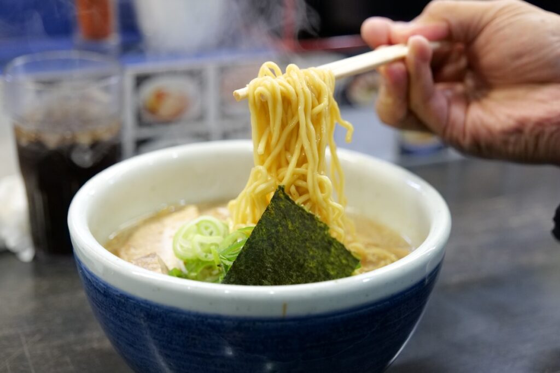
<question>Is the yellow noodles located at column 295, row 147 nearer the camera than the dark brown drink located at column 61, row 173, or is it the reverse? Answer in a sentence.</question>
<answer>The yellow noodles are closer.</answer>
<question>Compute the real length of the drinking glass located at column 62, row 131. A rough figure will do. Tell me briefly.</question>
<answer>Maybe 14 centimetres.</answer>
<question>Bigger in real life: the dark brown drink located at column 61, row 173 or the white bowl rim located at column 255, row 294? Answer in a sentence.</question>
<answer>The white bowl rim is bigger.</answer>
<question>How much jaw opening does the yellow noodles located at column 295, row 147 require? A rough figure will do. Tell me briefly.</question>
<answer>5 centimetres wide.</answer>
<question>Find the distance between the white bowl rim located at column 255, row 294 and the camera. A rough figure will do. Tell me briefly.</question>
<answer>About 42 centimetres.</answer>
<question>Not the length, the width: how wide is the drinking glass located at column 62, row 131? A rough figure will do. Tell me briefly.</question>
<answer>Around 7 centimetres across.</answer>
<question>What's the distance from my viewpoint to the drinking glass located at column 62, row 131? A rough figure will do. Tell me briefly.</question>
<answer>Somewhere near 65 centimetres.</answer>
